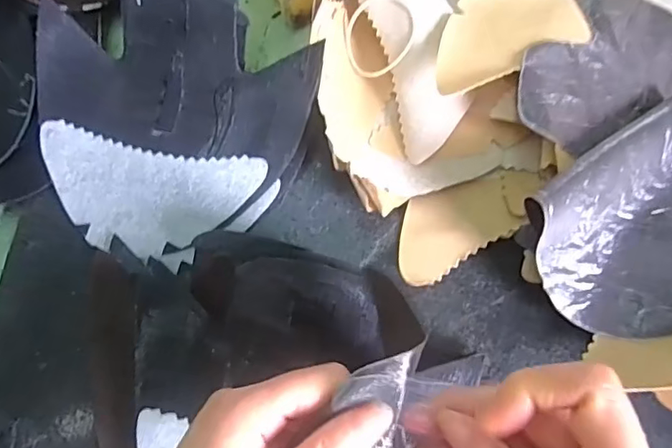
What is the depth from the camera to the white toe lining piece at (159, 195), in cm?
35.2
